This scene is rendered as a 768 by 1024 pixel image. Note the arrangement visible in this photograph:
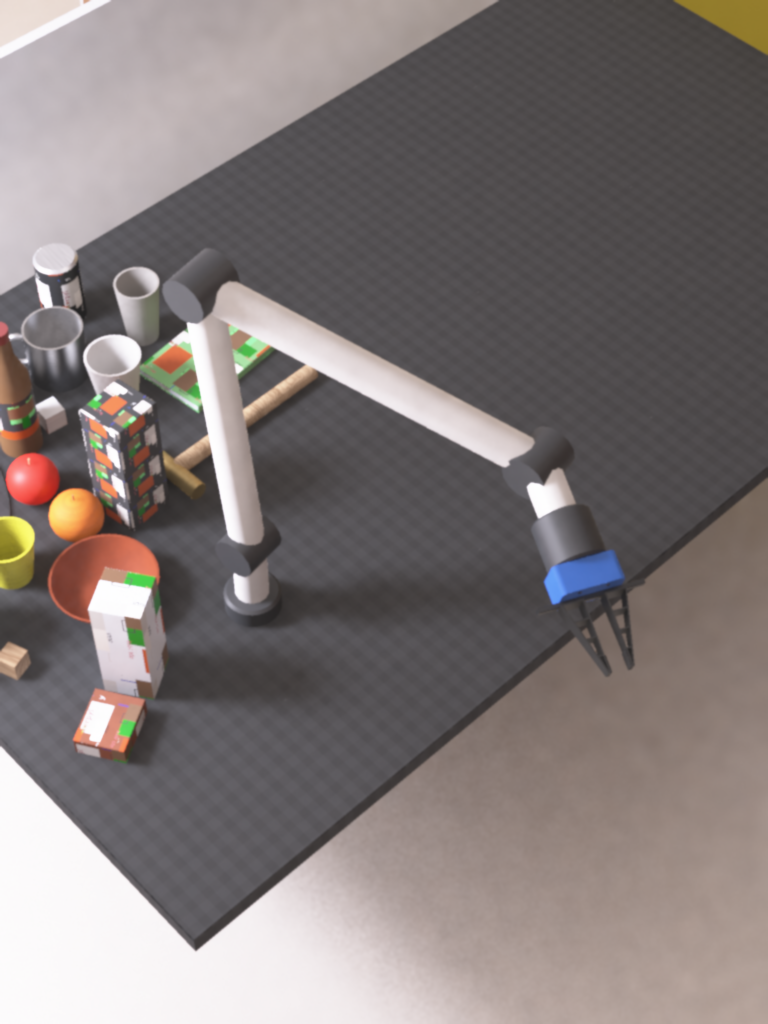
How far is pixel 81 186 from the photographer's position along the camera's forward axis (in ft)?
10.095

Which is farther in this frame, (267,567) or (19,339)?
(19,339)

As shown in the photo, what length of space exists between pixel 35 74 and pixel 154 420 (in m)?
0.739

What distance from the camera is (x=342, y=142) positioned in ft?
10.045

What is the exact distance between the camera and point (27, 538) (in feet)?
8.091

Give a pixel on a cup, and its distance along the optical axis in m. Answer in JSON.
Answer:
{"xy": [113, 362], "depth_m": 2.683}

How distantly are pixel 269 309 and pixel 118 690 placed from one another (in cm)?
61.0

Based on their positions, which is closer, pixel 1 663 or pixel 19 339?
pixel 1 663

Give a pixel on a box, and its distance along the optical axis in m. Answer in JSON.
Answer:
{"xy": [125, 454], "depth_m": 2.420}

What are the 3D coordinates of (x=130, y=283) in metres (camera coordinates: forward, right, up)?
(2.729, -0.378, 0.341)

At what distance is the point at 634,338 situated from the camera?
2779mm

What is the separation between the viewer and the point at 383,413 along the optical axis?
2.680 m

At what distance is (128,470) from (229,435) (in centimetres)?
31.5

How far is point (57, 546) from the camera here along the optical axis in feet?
8.277

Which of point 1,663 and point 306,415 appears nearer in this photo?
point 1,663

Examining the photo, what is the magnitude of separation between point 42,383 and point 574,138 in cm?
100.6

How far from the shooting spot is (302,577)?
249.1 cm

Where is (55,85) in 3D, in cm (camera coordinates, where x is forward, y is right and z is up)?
(289.8, -52.1, 67.6)

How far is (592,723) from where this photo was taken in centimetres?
307.5
